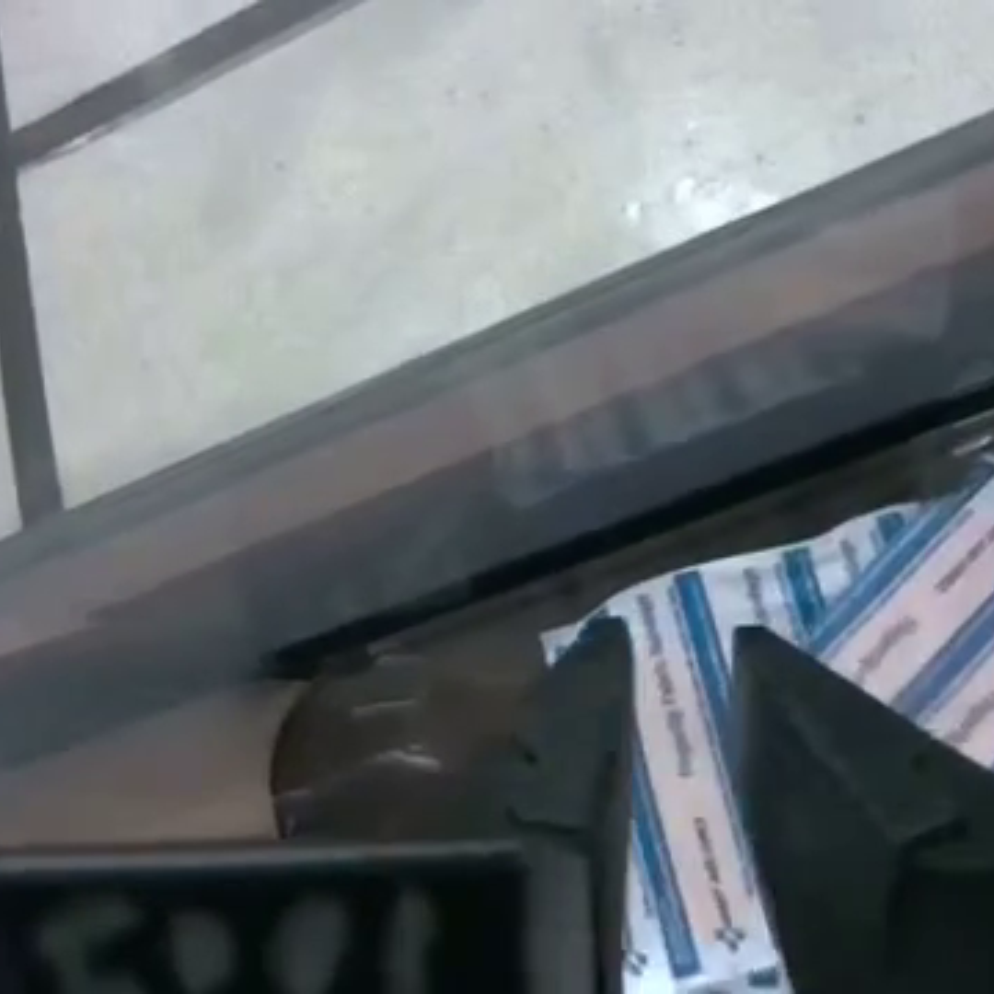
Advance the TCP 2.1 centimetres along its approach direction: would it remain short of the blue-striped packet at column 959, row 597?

Yes

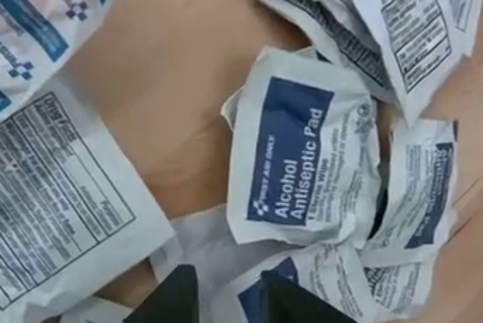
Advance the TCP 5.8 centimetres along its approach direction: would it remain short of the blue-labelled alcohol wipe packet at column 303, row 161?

No

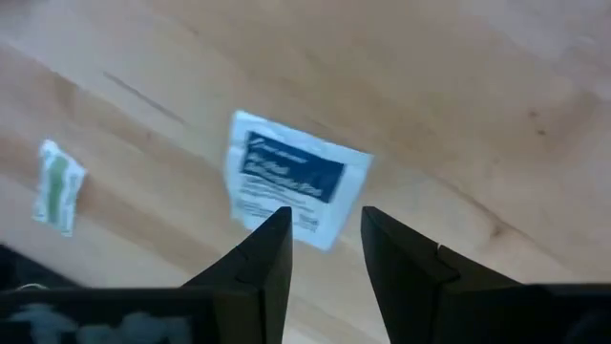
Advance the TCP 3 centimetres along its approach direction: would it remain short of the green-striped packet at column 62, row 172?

Yes

